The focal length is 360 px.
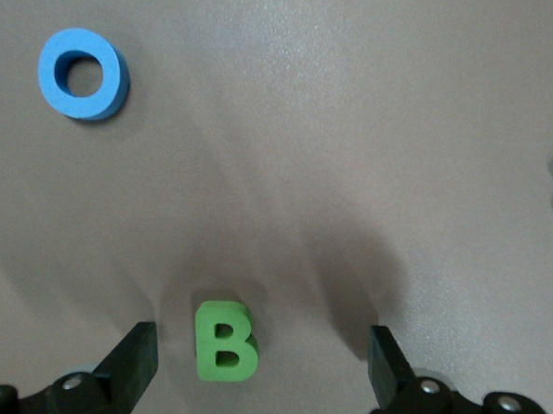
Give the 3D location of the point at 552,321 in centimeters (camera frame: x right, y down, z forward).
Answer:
(11.2, 4.6, 14.1)

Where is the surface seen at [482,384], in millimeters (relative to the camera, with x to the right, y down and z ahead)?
(86, 74, 146)

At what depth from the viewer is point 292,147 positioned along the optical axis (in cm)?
14.0

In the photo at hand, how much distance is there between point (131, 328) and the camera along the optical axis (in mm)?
153

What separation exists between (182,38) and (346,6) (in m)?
0.063

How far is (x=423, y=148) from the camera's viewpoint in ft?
0.448

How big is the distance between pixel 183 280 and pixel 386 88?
0.110 metres

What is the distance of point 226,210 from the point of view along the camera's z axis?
144 millimetres

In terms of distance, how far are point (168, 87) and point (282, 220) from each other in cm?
6.8

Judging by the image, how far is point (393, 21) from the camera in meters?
0.132

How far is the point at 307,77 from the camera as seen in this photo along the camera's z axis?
0.136m

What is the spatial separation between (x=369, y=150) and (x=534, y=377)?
116mm

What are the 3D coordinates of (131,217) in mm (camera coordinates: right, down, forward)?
(-59, 4, 147)

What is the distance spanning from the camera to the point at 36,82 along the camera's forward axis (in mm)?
143

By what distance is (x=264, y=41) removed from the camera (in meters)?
0.136

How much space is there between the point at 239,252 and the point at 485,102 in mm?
111

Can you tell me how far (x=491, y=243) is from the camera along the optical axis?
5.48 inches

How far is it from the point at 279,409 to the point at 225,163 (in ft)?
0.350
